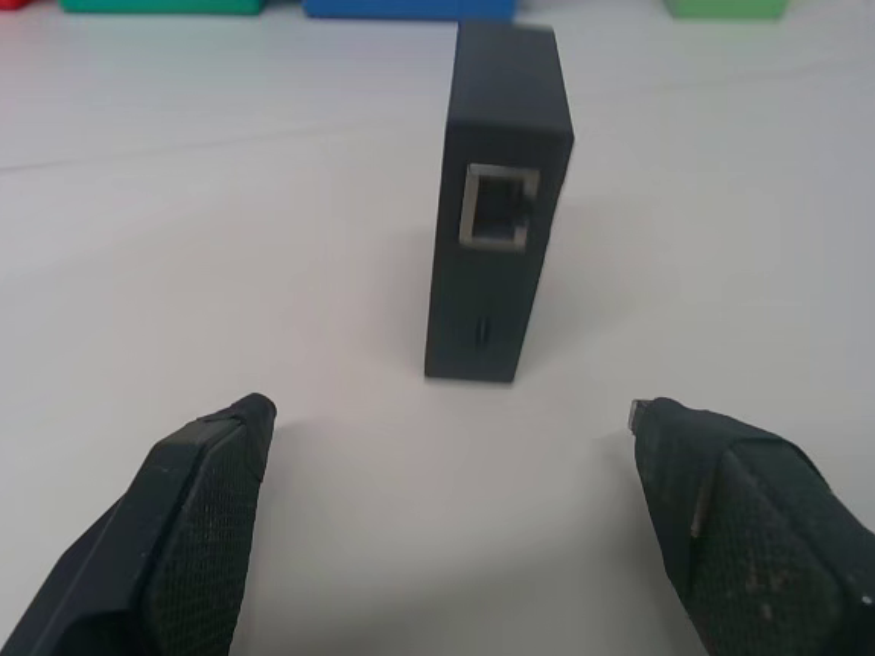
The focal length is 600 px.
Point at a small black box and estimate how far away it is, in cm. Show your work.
Location: (507, 128)
Endpoints: (441, 197), (554, 208)
Apparent span = √((554 - 441)² + (208 - 197)²) = 114 px
Real span ≈ 1.8 cm
Distance from the camera = focal length × real span / apparent span = 600 × 1.8 / 114 = 9.5 cm
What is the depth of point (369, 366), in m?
0.13
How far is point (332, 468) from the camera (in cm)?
11.2
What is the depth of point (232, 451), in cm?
8.1
